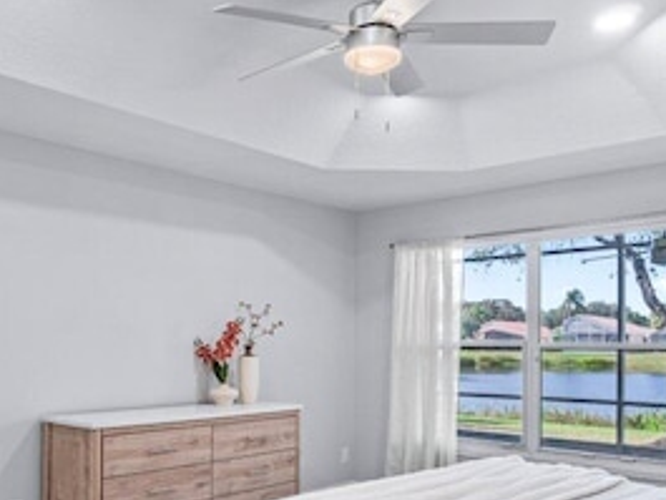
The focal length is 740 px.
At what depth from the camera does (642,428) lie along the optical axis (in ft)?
16.0

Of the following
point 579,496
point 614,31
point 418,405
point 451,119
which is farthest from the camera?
point 418,405

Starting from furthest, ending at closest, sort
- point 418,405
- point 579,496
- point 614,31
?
1. point 418,405
2. point 614,31
3. point 579,496

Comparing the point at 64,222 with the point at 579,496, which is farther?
the point at 64,222

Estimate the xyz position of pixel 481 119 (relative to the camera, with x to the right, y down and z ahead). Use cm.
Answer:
(82, -72, 453)

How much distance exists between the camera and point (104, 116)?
3.64 meters

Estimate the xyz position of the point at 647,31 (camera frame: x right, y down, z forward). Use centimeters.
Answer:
(135, -92, 358)

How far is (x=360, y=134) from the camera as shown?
4694 mm

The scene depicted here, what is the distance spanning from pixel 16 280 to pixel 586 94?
3129mm

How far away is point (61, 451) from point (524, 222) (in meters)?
3.37

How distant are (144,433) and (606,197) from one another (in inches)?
127

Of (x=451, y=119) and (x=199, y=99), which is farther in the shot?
(x=451, y=119)

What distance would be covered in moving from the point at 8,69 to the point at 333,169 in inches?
86.0

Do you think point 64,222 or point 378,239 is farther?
point 378,239

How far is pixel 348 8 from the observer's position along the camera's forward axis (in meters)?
3.15

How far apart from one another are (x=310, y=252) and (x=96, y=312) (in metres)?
2.00

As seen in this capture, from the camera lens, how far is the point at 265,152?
4.33 meters

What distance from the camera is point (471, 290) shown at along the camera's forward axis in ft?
18.7

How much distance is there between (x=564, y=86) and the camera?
417 cm

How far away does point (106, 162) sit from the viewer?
432 cm

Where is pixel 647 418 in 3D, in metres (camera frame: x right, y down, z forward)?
(1.97, 1.09, 4.87)

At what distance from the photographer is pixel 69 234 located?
160 inches

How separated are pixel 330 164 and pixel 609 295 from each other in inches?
80.3
